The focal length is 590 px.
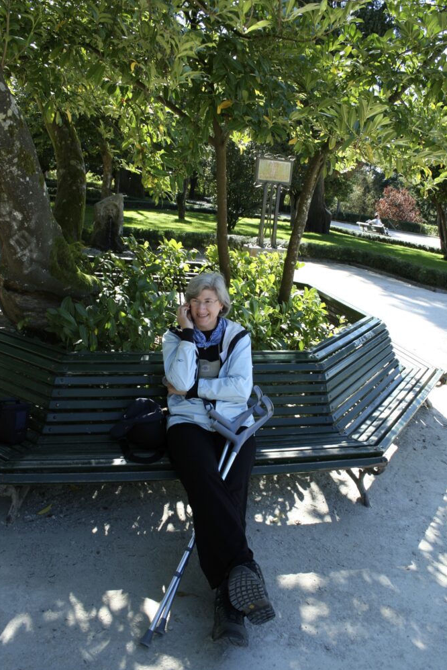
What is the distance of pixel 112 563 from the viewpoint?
3.31m

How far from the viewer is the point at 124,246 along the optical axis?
1605cm

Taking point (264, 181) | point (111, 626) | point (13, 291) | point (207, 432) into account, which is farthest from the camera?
point (264, 181)

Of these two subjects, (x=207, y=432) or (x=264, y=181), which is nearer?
(x=207, y=432)

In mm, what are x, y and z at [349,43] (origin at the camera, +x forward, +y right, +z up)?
(5073, 1080, 2496)

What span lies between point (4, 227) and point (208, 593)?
10.4 ft

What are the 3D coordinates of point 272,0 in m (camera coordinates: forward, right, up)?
(4.12, 0.34, 2.33)

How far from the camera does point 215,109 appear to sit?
4512mm

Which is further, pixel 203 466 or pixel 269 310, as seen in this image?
pixel 269 310

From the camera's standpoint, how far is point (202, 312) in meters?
3.82

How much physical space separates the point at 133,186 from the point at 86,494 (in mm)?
34088

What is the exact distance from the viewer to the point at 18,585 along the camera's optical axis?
121 inches

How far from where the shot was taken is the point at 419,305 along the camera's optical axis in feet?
39.7

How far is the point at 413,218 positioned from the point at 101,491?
4798 cm

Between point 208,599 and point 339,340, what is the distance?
8.54 ft

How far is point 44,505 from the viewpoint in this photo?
376 cm

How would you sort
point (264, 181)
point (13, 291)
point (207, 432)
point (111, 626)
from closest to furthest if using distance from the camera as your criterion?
point (111, 626) < point (207, 432) < point (13, 291) < point (264, 181)

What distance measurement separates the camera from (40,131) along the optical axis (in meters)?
16.2

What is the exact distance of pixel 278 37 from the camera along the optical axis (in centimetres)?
461

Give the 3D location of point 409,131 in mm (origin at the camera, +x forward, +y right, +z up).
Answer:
(4636, 1459, 1591)

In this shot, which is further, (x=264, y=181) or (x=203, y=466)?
(x=264, y=181)

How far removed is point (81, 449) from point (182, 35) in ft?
9.19

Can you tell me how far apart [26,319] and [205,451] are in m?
2.22
